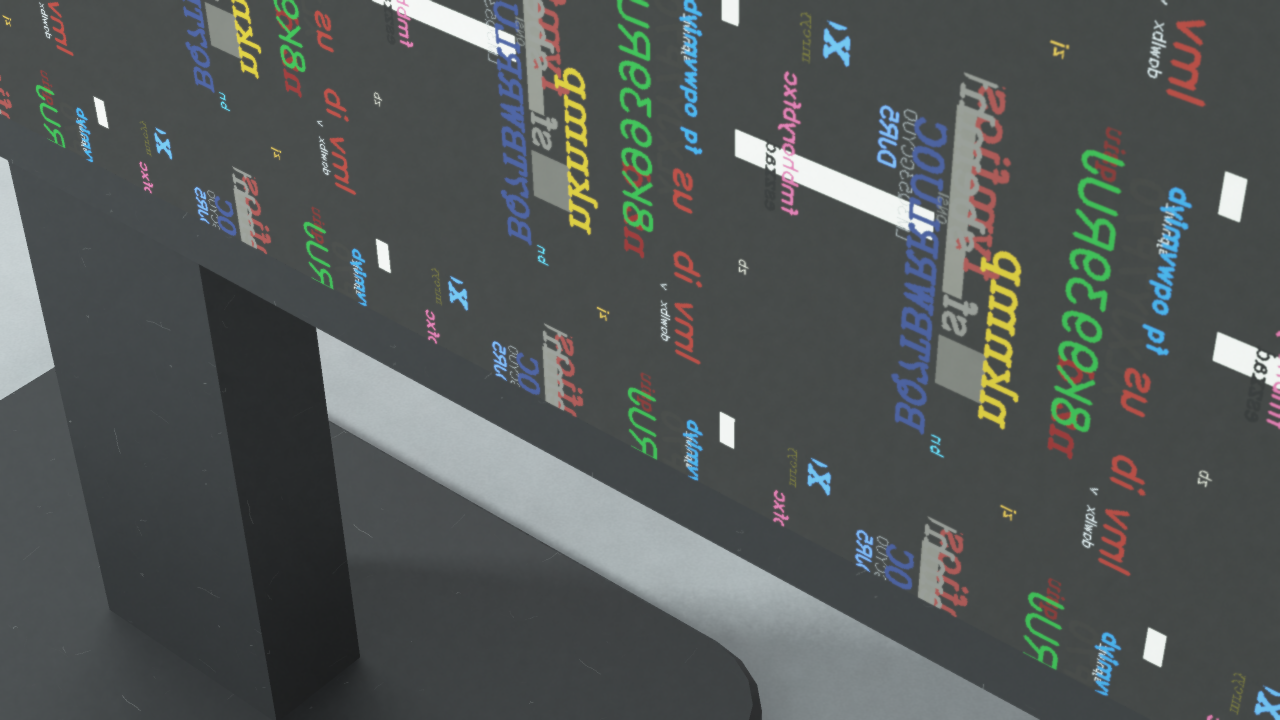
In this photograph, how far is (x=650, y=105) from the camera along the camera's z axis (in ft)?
0.964

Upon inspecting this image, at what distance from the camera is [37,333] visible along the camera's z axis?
2.004 feet

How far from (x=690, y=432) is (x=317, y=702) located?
194mm

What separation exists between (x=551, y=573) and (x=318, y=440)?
0.083 m

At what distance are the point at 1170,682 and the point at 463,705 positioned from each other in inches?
9.12

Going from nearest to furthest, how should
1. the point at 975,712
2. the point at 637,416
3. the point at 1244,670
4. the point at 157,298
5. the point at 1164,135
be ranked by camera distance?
the point at 1164,135, the point at 1244,670, the point at 637,416, the point at 157,298, the point at 975,712

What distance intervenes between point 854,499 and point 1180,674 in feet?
0.163

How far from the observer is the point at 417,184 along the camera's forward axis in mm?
336

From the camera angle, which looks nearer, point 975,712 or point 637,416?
point 637,416

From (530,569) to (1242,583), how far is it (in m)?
0.272

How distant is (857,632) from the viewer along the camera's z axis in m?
0.517

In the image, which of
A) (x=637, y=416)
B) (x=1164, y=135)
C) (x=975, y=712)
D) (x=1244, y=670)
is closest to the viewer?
(x=1164, y=135)

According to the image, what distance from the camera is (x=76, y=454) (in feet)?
1.586

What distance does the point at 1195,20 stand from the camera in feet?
0.763

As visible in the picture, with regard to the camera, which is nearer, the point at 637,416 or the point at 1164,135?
the point at 1164,135

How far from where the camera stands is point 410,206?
1.116 ft

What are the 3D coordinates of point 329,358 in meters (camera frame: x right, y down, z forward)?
(-0.082, 0.000, 0.600)

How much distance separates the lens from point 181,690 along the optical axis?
0.493 meters

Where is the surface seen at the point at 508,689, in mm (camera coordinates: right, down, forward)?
(-28, 71, 491)

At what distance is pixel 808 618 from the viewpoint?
0.521 m

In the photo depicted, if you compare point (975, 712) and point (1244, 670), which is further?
point (975, 712)

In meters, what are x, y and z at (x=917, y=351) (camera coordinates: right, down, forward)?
(0.035, -0.001, 0.284)

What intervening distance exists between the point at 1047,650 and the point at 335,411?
1.038 ft
